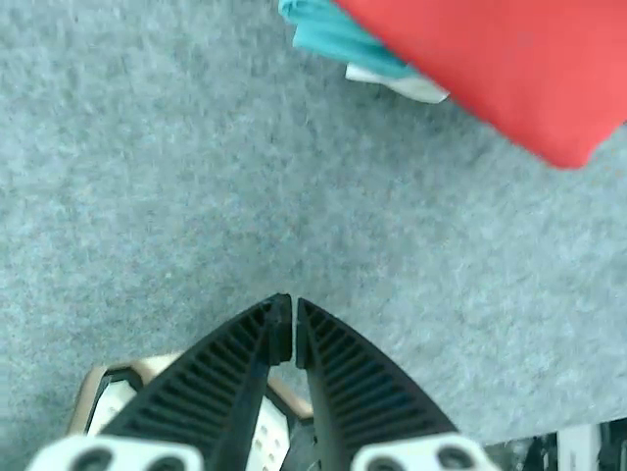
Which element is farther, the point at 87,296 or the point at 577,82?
the point at 87,296

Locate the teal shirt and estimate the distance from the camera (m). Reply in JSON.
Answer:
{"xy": [333, 34], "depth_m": 0.171}

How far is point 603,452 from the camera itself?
99.0 centimetres

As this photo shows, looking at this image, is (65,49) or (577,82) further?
(65,49)

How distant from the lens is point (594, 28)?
0.15 m

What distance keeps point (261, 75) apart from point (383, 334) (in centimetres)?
15.0

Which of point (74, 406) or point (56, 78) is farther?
point (74, 406)

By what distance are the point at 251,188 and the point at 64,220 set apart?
0.299 ft

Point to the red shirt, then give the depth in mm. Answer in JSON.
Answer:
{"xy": [500, 70], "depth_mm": 155}

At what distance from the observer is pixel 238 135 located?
216 mm

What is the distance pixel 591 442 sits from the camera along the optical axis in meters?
1.01

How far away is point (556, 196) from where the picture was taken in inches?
9.56

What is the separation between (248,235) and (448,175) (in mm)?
109

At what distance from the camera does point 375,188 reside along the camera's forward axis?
0.752 feet

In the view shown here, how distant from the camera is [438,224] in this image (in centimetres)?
23.7

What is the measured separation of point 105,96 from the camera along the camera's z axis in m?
0.21

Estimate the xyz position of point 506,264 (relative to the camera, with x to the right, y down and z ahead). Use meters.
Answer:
(0.102, 0.016, 0.247)

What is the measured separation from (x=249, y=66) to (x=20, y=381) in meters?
0.20

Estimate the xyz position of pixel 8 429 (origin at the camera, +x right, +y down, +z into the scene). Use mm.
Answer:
(-169, 104, 235)
